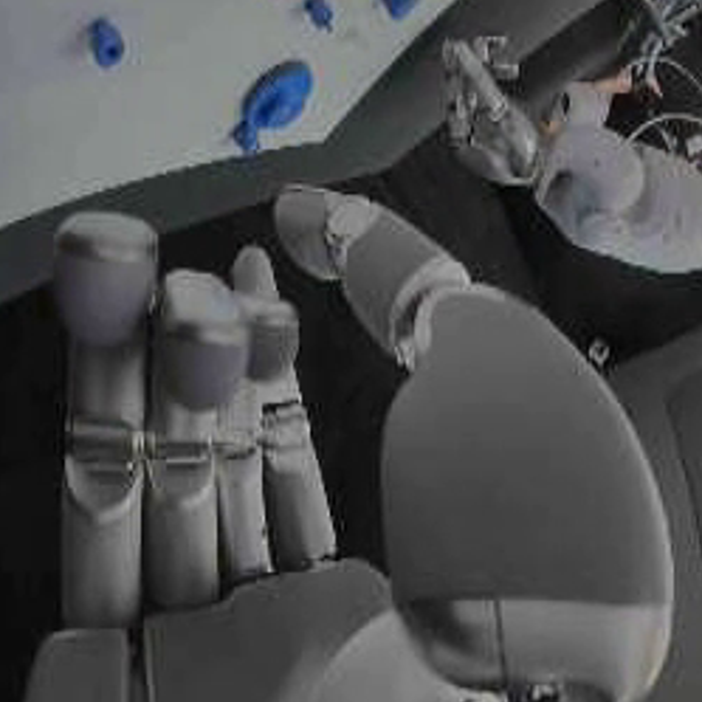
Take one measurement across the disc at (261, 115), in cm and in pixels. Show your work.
Actual size ~ 7.4 cm
Endpoints: (235, 142), (309, 68)
Size in the image = sqrt((309 - 235)**2 + (142 - 68)**2) = 105 px
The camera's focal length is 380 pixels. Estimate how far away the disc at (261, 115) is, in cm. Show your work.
Depth = focal length * actual size / size in the image = 380 * 7.4 / 105 = 26.8 cm
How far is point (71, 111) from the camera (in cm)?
15.3
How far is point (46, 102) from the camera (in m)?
0.135
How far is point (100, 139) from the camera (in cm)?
18.7
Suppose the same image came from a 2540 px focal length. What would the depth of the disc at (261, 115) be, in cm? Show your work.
Depth = focal length * actual size / size in the image = 2540 * 7.4 / 105 = 179.0 cm
